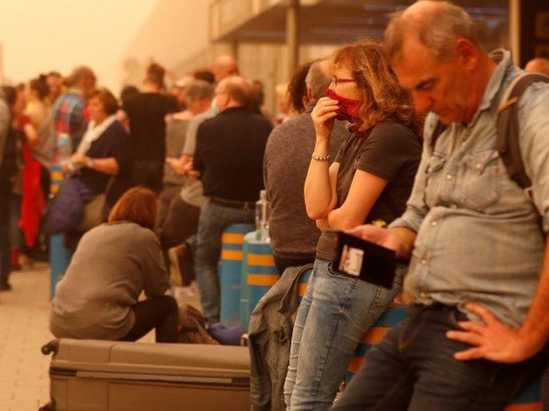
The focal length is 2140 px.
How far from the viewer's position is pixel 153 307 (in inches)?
494

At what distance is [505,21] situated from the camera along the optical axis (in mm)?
32511

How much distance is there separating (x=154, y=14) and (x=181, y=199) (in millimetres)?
15897

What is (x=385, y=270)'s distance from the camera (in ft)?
18.2

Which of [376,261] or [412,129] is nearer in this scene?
[376,261]

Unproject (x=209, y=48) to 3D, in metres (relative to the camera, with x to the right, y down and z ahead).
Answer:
(-1.27, -3.09, 41.97)

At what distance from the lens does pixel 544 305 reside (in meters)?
4.94

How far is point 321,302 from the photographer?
770 centimetres

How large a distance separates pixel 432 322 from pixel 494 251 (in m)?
0.32

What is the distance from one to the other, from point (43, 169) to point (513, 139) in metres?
19.3

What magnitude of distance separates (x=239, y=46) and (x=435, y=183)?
42797mm

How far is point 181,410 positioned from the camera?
10.1m

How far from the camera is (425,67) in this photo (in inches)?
208

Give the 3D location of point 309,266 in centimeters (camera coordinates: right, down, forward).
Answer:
(14, 25, 887)

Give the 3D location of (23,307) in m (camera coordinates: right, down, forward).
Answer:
(-2.21, 0.90, 18.80)

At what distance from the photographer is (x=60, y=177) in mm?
19187

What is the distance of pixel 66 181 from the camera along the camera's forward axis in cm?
1768

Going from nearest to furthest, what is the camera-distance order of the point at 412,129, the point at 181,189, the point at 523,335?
1. the point at 523,335
2. the point at 412,129
3. the point at 181,189

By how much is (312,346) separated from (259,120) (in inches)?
317

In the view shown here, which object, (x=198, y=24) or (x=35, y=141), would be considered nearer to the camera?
(x=35, y=141)

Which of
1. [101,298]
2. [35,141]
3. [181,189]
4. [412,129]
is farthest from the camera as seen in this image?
[35,141]

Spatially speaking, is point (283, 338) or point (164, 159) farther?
point (164, 159)

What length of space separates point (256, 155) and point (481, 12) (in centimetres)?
1739
